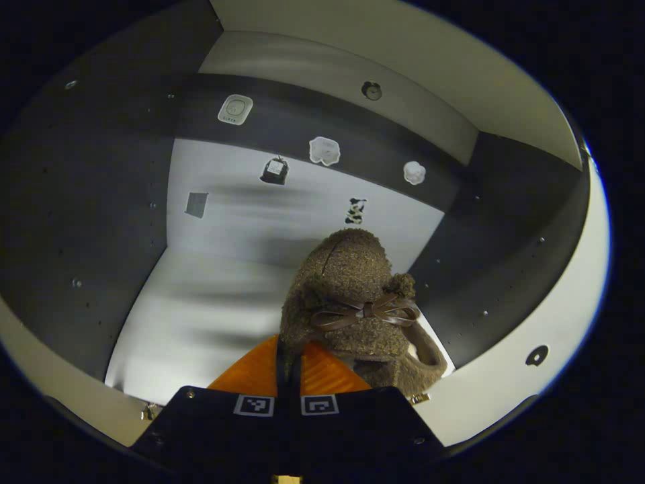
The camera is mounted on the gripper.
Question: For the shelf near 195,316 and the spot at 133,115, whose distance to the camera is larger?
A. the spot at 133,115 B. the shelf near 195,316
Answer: B

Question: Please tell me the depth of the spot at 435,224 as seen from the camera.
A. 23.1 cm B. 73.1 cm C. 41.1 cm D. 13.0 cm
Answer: C

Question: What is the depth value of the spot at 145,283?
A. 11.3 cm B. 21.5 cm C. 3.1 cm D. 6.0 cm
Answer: B

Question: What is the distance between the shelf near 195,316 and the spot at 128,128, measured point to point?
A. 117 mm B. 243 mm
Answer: B

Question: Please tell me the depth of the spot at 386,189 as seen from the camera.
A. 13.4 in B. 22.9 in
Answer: A

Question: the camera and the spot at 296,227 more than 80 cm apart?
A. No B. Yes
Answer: A

